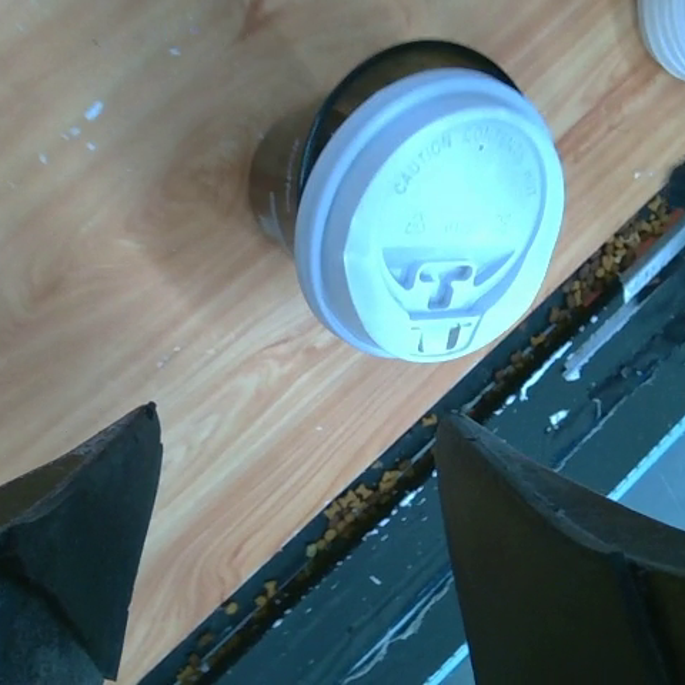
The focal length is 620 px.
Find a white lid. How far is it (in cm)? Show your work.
Location: (428, 217)
Endpoints: (383, 356), (478, 72)
Size in pixels = sqrt((478 - 383)^2 + (356 - 72)^2) = 299 px
True size ≈ 8.4 cm
Depth = focal length * true size / size in pixels = 620 * 8.4 / 299 = 17.4 cm
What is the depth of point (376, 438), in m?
0.32
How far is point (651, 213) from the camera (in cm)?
38.2
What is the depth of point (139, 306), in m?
0.26
